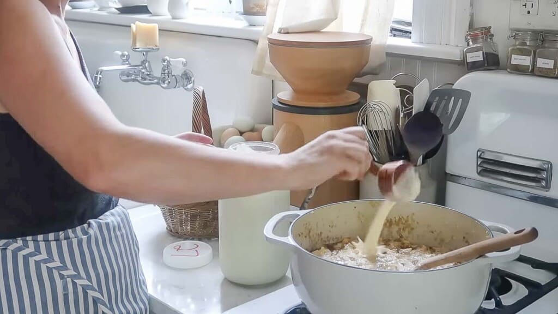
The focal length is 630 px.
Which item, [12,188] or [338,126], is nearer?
[12,188]

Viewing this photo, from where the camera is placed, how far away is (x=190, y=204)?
1.14 m

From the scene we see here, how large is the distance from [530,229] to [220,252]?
490mm

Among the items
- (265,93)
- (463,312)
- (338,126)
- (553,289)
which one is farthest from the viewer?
(265,93)

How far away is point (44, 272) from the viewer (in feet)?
2.69

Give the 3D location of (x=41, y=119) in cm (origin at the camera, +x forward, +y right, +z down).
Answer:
(59, -22, -4)

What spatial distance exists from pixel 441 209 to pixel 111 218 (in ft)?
1.59

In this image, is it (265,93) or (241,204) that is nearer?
(241,204)

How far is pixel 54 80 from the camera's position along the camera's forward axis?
1.95 feet

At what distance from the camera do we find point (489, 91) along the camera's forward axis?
3.32 feet

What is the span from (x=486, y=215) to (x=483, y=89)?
0.69ft

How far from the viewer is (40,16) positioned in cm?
63

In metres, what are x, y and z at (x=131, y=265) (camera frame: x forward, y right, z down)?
(0.92, -0.22, 0.16)

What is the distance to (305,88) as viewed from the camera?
3.90 feet

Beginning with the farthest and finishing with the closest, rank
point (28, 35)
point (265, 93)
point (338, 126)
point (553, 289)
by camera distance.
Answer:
point (265, 93) → point (338, 126) → point (553, 289) → point (28, 35)

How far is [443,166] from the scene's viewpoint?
1.16m

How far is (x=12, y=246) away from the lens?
0.80m

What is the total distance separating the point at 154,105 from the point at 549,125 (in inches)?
52.2

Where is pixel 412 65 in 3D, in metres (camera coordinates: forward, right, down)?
(1.21, 0.26, -0.18)

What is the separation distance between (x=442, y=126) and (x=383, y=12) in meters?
0.33

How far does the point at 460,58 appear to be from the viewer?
3.60 ft

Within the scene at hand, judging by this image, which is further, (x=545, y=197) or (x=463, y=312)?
(x=545, y=197)

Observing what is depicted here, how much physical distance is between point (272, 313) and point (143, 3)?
4.82ft
